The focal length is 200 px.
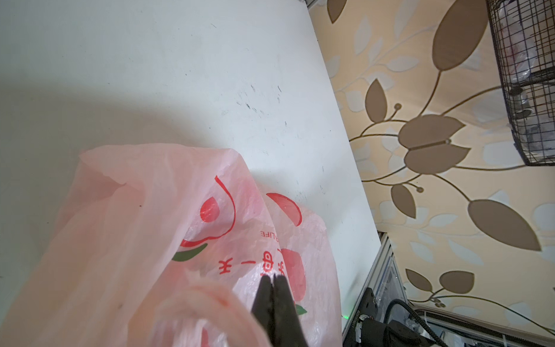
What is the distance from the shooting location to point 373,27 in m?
0.512

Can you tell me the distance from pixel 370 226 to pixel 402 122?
29.2cm

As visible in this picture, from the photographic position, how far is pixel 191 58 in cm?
28.3

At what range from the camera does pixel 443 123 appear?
492mm

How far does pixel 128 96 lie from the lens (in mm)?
224

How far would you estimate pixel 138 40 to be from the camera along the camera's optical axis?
23.9cm

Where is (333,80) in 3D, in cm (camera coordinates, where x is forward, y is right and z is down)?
(62.2, 17.4, -27.2)

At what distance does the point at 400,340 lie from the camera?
15.13 inches

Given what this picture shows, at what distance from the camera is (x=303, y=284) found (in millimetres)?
234

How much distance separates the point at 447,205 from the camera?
1.792ft

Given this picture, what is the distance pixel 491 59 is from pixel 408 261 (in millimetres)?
561

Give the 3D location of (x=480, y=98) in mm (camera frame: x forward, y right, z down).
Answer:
(436, 443, -153)

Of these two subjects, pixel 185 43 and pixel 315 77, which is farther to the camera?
pixel 315 77

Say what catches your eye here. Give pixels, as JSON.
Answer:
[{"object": "printed film", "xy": [114, 243]}]

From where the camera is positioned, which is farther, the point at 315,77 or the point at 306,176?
the point at 315,77

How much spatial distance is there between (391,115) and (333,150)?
0.201m

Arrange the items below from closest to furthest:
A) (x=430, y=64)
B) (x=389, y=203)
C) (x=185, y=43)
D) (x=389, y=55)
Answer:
1. (x=185, y=43)
2. (x=430, y=64)
3. (x=389, y=55)
4. (x=389, y=203)

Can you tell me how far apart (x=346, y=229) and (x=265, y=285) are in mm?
464
